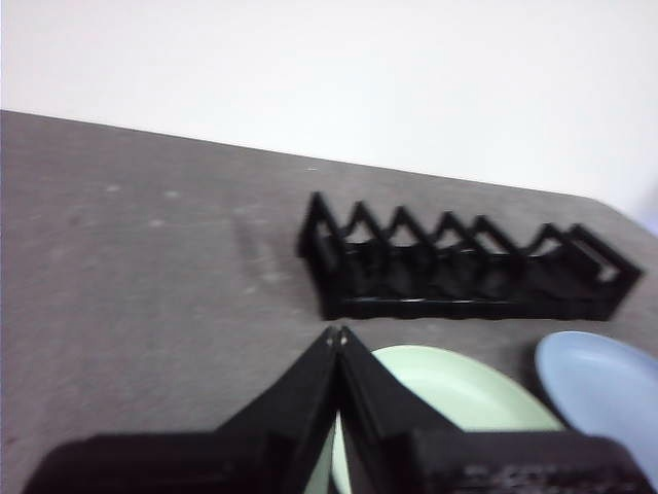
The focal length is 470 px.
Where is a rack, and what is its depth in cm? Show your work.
Pixel: (462, 268)
Opposite edges: (299, 253), (628, 293)
Span in the image = √((628 − 299)² + (293 − 253)²) = 331 px
Actual span ≈ 40.6 cm
Depth = focal length × actual span / span in the image = 470 × 40.6 / 331 = 57.6 cm
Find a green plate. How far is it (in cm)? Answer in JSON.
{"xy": [453, 397], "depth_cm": 38.7}
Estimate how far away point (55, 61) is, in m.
0.61
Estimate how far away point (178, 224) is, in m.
0.51
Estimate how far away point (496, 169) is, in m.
0.93
